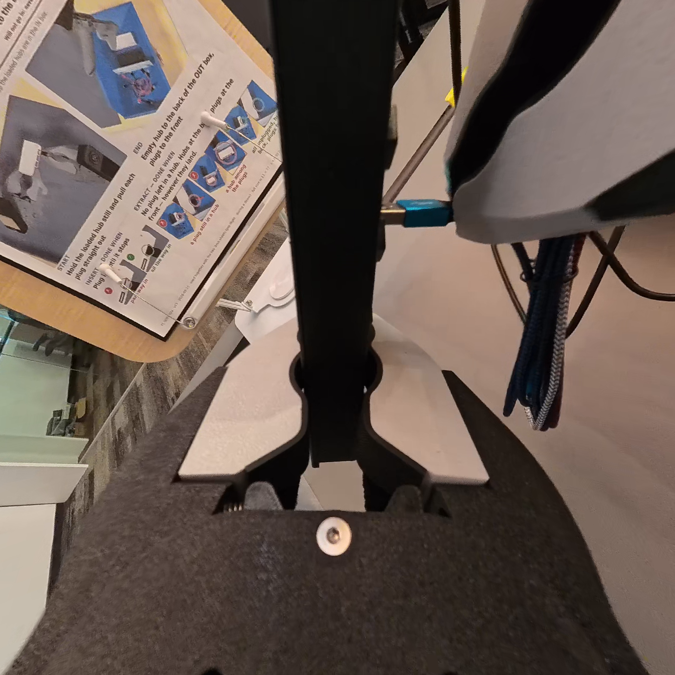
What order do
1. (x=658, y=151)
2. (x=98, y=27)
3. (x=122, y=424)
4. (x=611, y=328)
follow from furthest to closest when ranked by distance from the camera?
1. (x=122, y=424)
2. (x=98, y=27)
3. (x=611, y=328)
4. (x=658, y=151)

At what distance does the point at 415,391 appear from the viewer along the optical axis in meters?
0.085

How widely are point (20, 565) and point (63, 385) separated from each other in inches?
92.71

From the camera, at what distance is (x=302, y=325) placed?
81mm

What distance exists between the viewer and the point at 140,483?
0.198 feet

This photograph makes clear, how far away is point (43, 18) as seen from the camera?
0.221 meters

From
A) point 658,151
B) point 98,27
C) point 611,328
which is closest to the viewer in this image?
point 658,151

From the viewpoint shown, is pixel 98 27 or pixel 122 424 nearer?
pixel 98 27

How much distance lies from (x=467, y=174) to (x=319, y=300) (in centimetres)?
5.7

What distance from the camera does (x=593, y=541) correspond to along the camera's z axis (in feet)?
0.582

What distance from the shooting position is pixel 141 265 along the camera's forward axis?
29.0 cm

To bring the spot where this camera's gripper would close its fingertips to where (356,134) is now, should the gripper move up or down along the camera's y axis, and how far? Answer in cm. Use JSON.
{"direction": "up", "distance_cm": 3.0}

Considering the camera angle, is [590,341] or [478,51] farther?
[590,341]

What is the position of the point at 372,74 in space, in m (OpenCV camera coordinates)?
(0.006, -0.045, 0.049)

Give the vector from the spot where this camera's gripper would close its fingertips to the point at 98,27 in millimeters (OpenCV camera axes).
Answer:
(-195, -245, 88)

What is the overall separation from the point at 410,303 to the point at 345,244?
0.871 feet

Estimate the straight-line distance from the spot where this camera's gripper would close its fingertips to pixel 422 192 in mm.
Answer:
312

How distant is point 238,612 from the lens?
41 millimetres

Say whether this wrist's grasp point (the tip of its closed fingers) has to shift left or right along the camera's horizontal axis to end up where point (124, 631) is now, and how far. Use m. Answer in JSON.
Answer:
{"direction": "left", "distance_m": 0.028}

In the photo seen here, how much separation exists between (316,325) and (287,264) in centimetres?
42.2

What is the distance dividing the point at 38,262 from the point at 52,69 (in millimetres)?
158

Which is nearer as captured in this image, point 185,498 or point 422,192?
point 185,498

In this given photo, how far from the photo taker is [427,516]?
5.2cm

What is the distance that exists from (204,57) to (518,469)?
1.259 feet

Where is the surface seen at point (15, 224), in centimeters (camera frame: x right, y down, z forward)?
(-28.4, -9.9, 24.9)

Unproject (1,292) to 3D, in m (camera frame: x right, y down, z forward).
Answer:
(-0.310, -0.041, 0.262)

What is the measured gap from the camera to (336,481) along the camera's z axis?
29.2 centimetres
